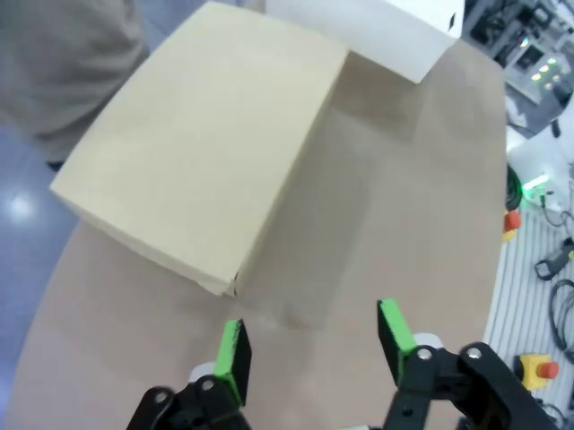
1. Looking at this photo, what's the depth of the box near x=207, y=134?
30 centimetres
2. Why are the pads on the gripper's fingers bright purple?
The pads on the gripper's fingers are actually bright green, not purple.
3. How far apart, point to point, are the spot at pixel x=26, y=178 and the box near x=207, y=134?
151 centimetres
4. What is the distance between the camera and the spot at pixel x=435, y=148?
50 centimetres
5. distance from camera to the spot at pixel x=49, y=262?
111 centimetres
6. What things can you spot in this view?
Boxes, a table, gripper fingers, cables, red-and-yellow buttons
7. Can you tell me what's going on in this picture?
A black gripper with two fingers is held over a brown table with a tan box and a white box on it, with cables and equipment off to the right.
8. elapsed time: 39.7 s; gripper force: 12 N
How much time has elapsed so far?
39.7 s
